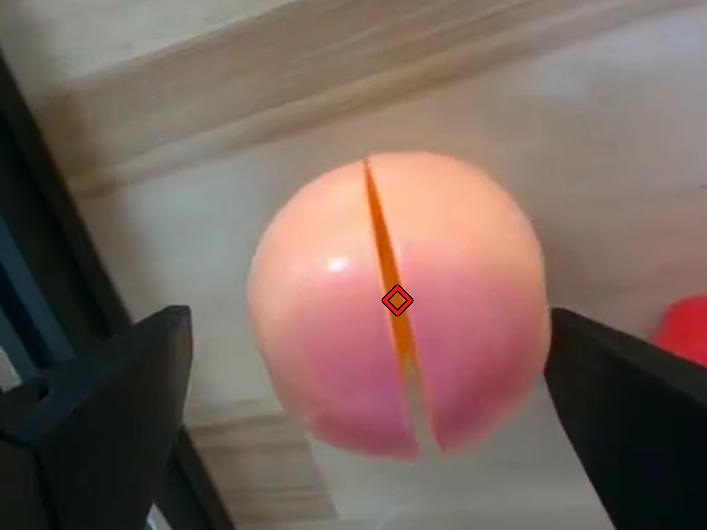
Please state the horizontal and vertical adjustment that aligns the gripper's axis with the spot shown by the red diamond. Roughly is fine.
2 millimetres to the right, then 17 millimetres up
